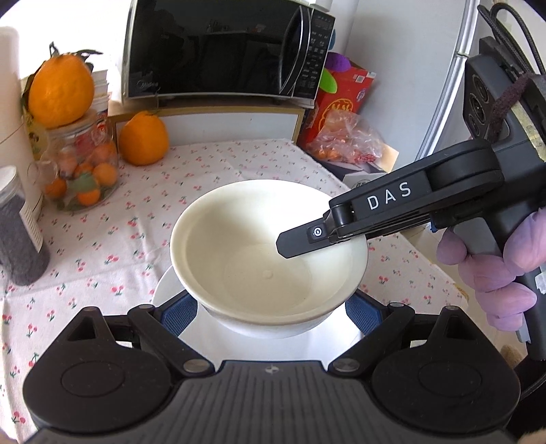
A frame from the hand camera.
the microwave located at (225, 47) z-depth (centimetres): 34
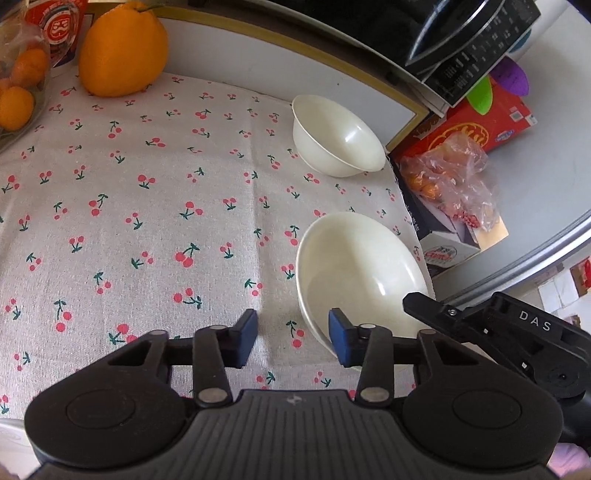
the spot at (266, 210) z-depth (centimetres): 22
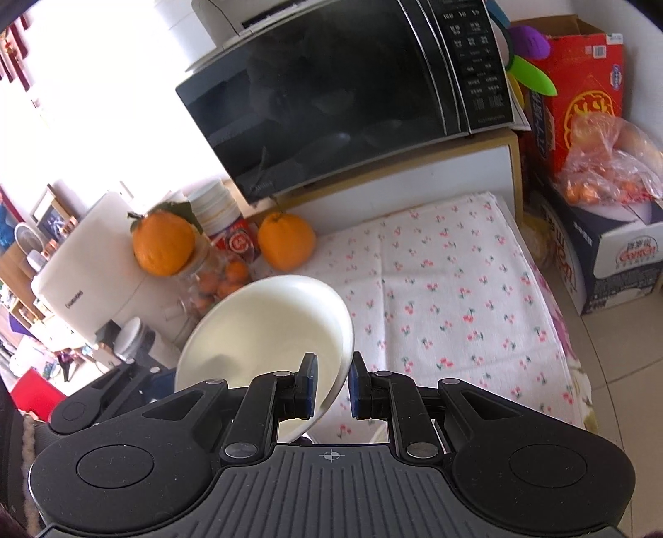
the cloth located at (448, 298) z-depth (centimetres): 36
